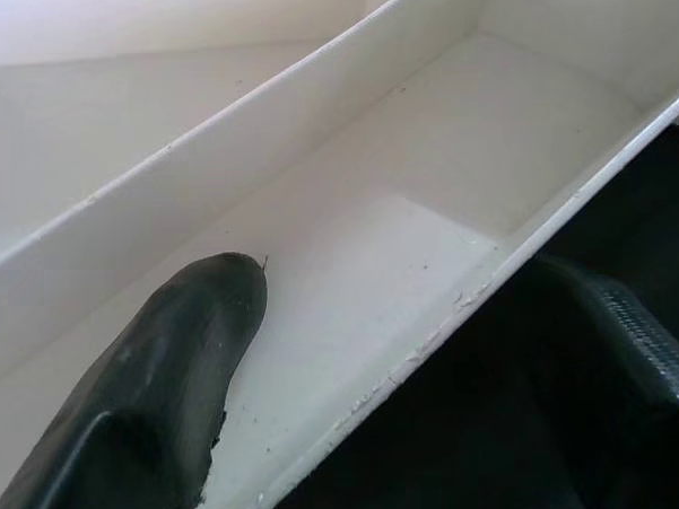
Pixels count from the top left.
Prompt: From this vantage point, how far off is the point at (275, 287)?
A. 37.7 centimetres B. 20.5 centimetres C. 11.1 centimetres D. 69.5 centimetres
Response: C

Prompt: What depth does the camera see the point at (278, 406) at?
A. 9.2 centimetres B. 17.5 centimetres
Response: A

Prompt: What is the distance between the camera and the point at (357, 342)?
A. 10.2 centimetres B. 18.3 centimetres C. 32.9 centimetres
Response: A

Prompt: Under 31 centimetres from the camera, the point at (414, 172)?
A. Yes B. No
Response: A

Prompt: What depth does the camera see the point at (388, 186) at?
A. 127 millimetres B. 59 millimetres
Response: A

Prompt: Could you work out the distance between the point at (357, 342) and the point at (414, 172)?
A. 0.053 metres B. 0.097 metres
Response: A

